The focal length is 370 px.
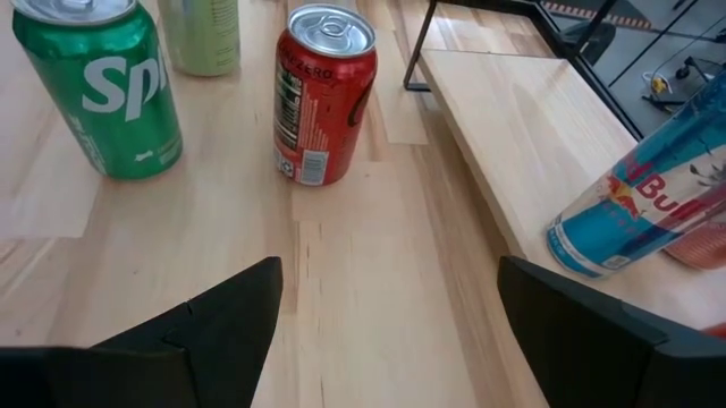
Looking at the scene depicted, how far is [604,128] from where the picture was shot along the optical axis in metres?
0.359

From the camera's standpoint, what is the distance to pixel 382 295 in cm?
26.1

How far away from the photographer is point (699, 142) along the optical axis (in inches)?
6.75

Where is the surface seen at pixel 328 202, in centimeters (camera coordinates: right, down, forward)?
(-2.6, -0.3, 29.9)

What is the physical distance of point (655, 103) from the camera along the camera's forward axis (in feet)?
7.040

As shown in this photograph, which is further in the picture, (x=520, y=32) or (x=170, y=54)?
(x=520, y=32)

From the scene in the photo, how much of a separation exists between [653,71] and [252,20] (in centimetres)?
289.9

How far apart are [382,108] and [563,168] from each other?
0.178m

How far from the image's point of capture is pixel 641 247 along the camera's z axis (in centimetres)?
21.3

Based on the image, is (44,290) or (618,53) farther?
(618,53)

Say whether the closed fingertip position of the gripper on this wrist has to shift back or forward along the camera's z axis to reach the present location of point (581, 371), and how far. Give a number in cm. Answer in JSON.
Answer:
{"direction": "back", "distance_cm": 3.6}

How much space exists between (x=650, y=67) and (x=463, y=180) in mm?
2895

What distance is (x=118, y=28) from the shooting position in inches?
7.57

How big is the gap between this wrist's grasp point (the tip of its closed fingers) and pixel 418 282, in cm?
17.1

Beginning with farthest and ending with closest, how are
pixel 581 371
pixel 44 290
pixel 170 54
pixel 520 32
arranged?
pixel 520 32 > pixel 170 54 > pixel 44 290 > pixel 581 371

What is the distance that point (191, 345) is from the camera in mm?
60

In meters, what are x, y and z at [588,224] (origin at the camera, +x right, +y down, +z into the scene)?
(0.141, 0.011, 0.228)

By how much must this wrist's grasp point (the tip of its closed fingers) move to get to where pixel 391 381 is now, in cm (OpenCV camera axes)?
(0.9, 9.0, 12.0)

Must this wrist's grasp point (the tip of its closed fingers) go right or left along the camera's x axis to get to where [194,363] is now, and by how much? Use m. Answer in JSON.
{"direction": "left", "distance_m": 0.038}

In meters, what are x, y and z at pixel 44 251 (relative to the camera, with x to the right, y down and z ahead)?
(-0.200, 0.028, 0.231)

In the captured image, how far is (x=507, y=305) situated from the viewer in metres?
0.102

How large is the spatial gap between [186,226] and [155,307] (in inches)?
2.37

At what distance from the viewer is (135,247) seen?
9.62 inches

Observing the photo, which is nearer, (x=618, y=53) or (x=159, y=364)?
(x=159, y=364)

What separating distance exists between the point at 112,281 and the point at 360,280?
15.9 centimetres

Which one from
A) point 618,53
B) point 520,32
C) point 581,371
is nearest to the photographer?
point 581,371

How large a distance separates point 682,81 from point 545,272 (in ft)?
10.297
